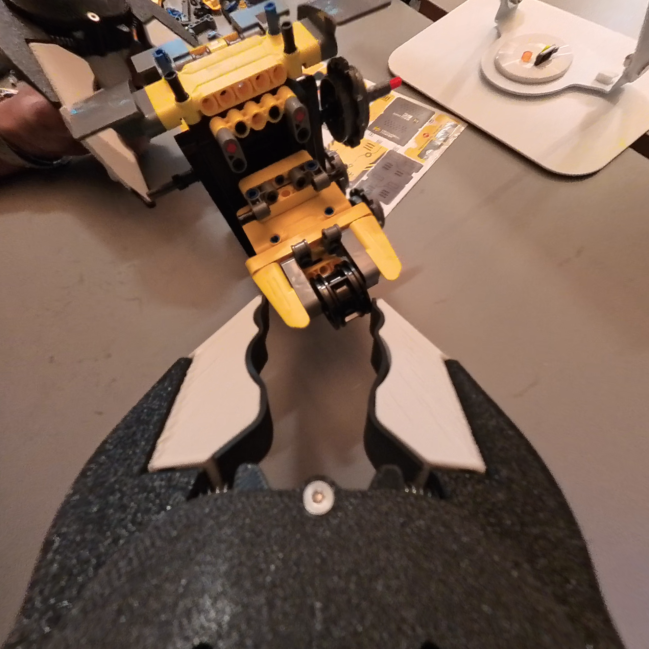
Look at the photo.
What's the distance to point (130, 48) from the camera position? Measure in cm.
19.9 cm
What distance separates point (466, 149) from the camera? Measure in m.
0.236 m
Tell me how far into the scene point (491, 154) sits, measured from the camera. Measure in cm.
23.1 cm
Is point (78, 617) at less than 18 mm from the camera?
no
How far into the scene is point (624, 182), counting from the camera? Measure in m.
0.208 m
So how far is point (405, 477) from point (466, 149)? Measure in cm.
27.5 cm
